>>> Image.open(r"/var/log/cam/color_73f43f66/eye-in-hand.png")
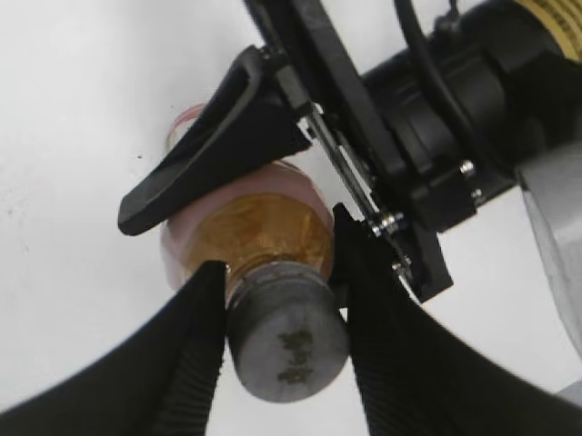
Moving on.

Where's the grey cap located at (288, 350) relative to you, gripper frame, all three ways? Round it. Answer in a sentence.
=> Seen from the gripper's frame, the fingertips reach the grey cap located at (288, 350) by moving 0 cm to the left, 0 cm down and 2 cm back.
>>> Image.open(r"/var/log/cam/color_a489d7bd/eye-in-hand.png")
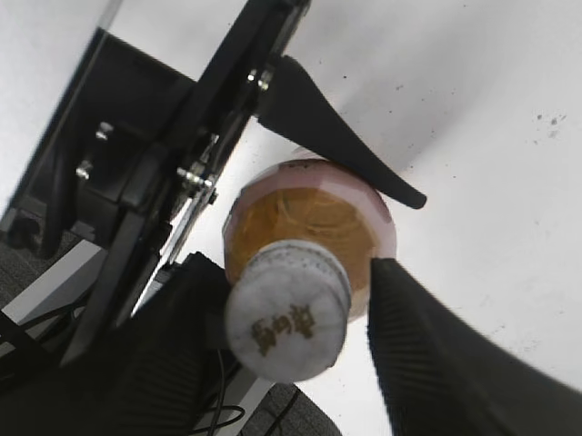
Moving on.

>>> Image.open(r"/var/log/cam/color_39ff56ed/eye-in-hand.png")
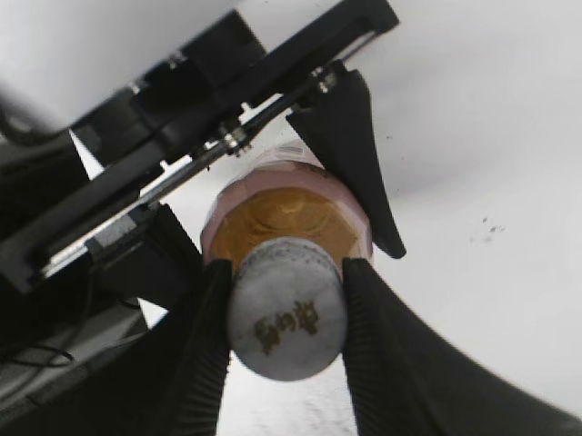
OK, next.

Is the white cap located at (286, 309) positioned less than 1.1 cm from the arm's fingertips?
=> nope
